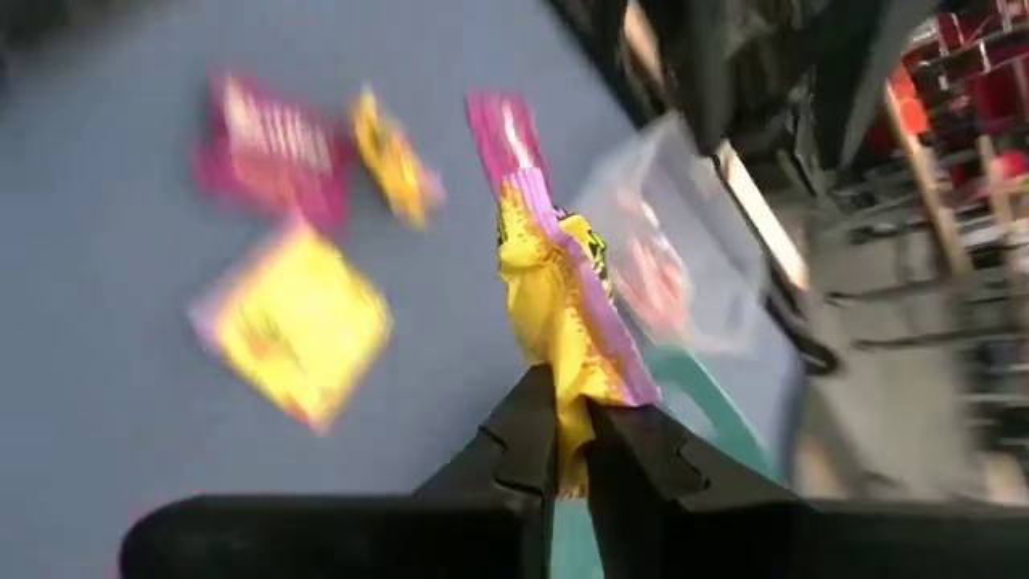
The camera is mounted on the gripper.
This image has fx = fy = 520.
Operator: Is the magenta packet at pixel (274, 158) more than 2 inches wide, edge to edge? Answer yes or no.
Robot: Yes
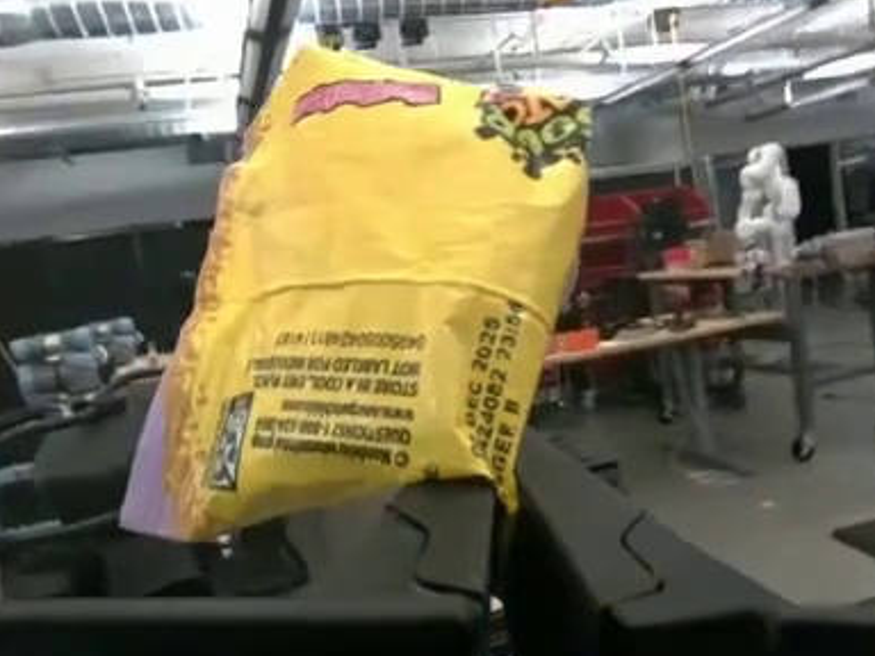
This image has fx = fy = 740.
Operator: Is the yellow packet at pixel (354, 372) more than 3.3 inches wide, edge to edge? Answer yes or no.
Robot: No
